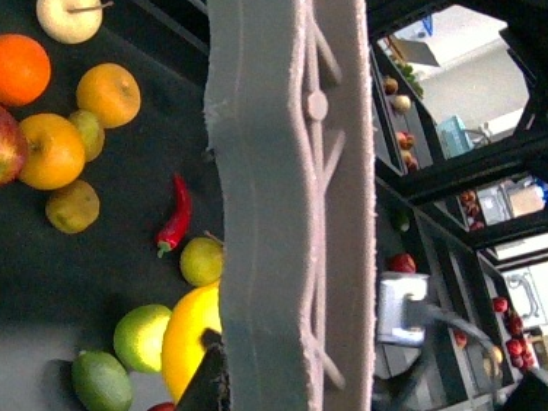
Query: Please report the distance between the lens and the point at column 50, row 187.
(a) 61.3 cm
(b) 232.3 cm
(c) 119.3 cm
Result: a
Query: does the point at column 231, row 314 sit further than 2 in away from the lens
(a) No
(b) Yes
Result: b
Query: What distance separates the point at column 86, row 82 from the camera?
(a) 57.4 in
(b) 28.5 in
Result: b
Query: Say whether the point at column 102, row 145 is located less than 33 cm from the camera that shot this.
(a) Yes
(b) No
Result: b
